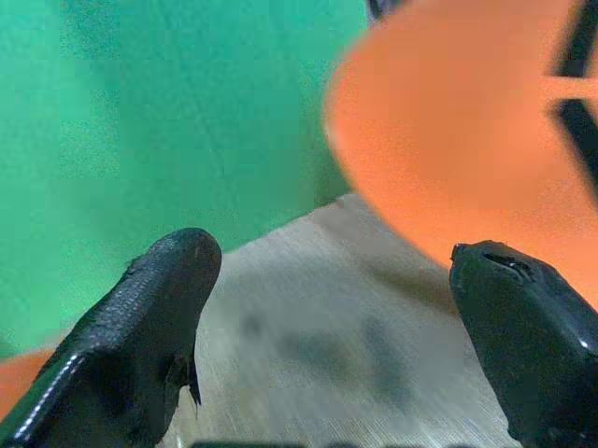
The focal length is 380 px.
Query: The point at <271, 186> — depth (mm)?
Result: 353
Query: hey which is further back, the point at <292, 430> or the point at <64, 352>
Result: point at <292, 430>
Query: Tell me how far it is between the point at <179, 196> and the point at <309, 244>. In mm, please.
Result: 118
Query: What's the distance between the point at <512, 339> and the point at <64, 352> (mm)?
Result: 79
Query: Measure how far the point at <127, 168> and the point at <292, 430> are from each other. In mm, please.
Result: 214
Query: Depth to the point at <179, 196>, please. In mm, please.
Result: 317
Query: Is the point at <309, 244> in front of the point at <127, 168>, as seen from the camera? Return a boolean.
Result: false
